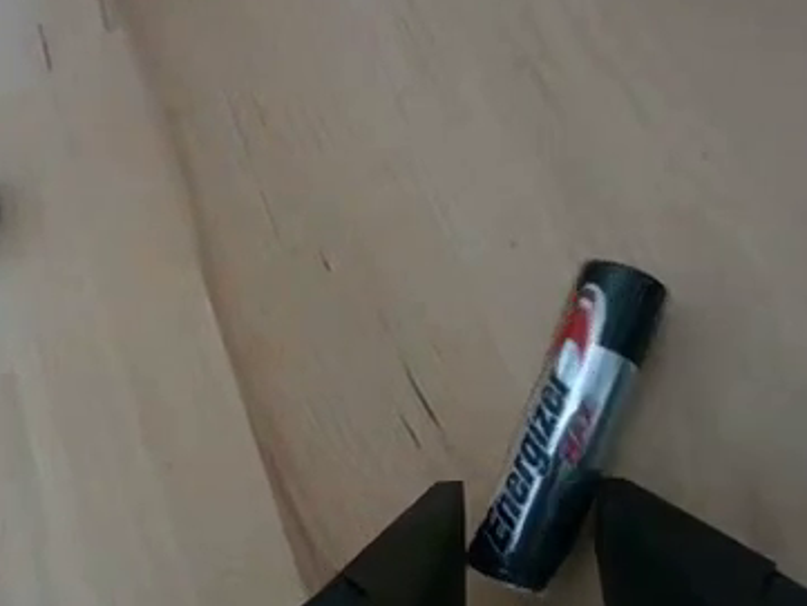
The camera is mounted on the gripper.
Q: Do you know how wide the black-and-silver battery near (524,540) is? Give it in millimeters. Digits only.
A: 13
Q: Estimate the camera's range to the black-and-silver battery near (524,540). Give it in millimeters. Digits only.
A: 104
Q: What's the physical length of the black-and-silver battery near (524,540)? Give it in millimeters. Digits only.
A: 50
